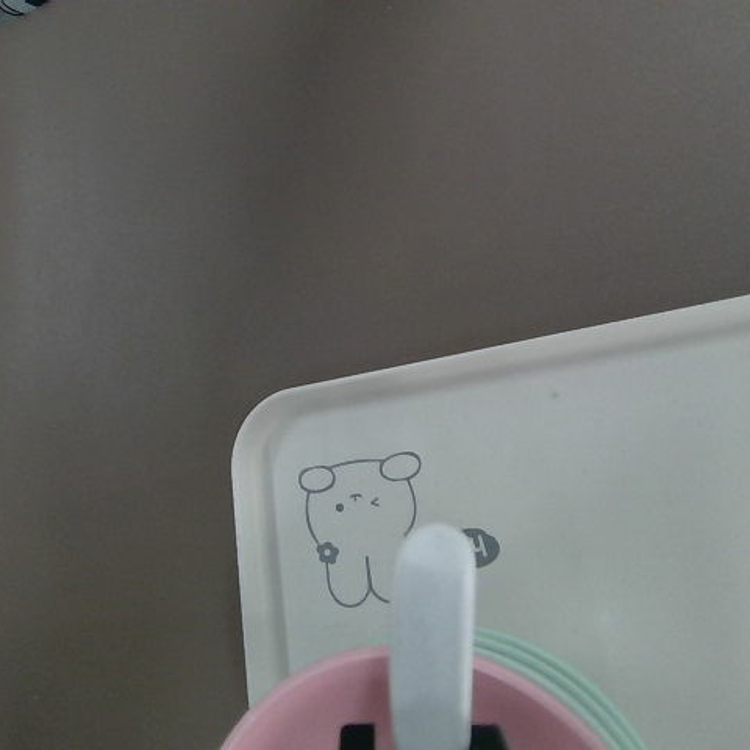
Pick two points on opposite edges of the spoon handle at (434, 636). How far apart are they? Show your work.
True size ≈ 1.9 cm
Edges: (389, 636), (474, 636)
Size in the image = 474 - 389 = 85 px
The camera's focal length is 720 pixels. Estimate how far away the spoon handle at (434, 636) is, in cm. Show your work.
Depth = focal length × true size / size in the image = 720 × 1.9 / 85 = 16.1 cm
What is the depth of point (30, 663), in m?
0.38
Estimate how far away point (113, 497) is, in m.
0.38
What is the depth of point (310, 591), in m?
0.32
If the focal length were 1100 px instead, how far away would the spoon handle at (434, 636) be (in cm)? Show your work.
Depth = focal length × true size / size in the image = 1100 × 1.9 / 85 = 24.6 cm
